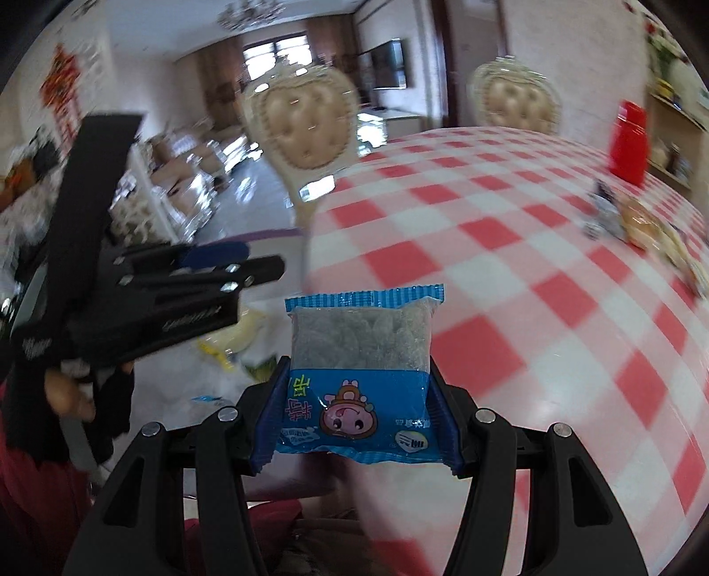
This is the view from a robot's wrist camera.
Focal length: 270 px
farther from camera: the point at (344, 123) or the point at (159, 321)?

The point at (344, 123).

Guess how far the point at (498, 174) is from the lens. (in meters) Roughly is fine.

About 0.39 metres.

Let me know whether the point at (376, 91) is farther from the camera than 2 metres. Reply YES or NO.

YES.

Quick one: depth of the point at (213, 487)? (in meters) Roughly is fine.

About 0.04 metres.

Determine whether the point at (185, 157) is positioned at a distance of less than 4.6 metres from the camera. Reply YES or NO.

YES.

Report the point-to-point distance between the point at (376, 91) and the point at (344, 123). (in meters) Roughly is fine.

About 3.61 metres.

